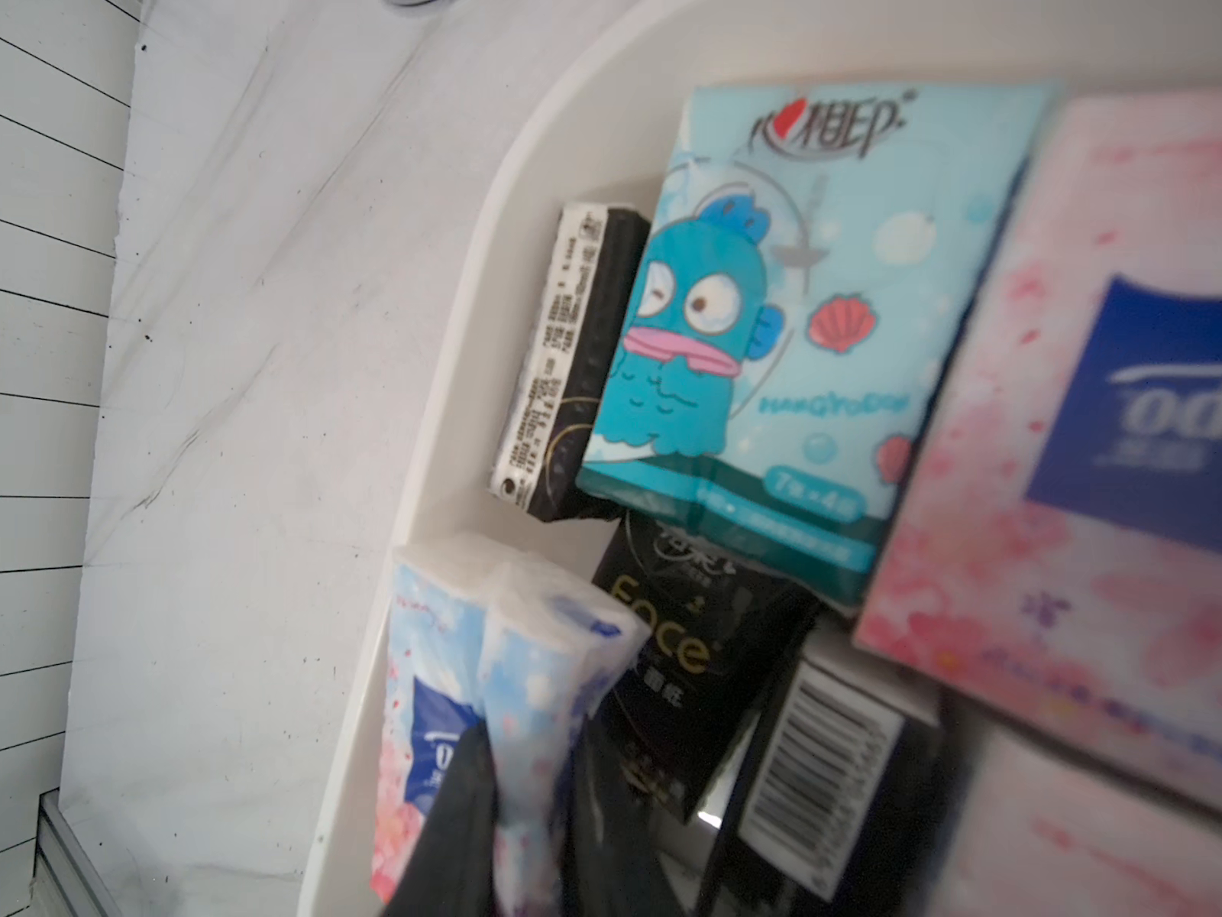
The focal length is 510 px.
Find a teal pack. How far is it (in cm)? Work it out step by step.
Location: (811, 319)
Edge pixels: (653, 233), (951, 347)
Apparent span = √((951 - 653)² + (347 - 233)²) = 319 px
Physical span ≈ 5.0 cm
Distance from the camera = focal length · physical span / apparent span = 510 · 5.0 / 319 = 8.0 cm
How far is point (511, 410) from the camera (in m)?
0.114
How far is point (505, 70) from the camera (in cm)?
20.1
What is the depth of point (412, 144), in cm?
23.1
